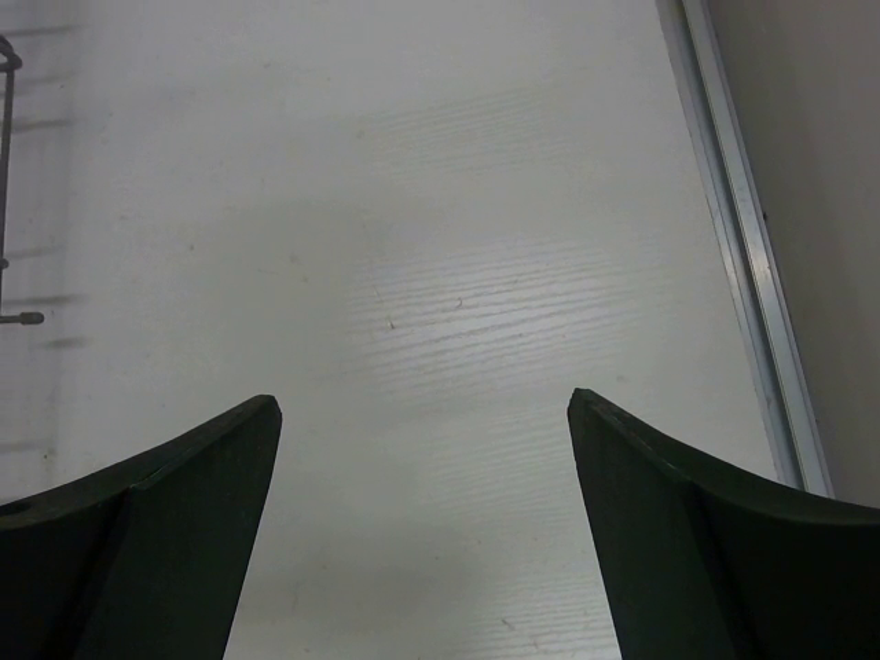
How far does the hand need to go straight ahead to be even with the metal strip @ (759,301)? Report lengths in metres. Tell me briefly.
Something like 0.123 metres.
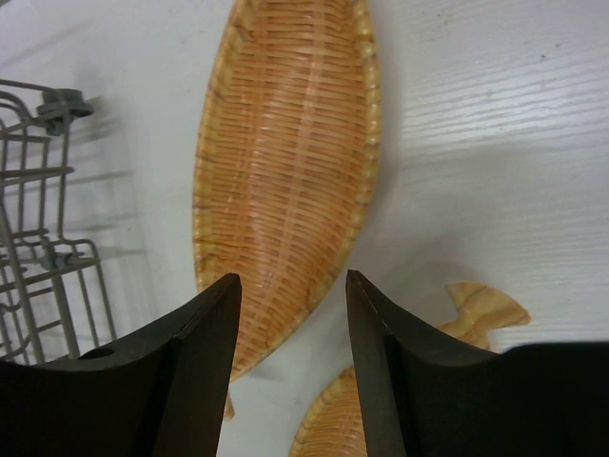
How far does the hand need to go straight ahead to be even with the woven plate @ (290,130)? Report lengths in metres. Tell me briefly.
Something like 0.102 metres.
